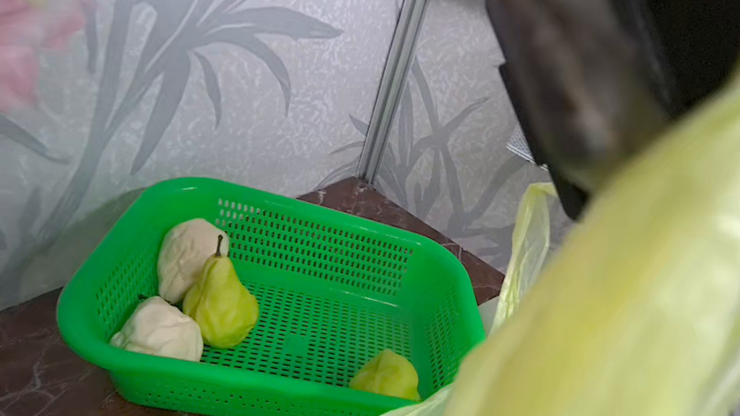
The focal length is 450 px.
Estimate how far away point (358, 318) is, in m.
0.575
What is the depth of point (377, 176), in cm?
94.5
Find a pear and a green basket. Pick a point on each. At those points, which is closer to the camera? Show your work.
Pear: pixel (219, 302), depth ~ 44.4 cm
Green basket: pixel (357, 289), depth ~ 60.4 cm
Depths: 44.4 < 60.4
Closer to the camera: pear
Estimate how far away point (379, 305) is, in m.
0.607
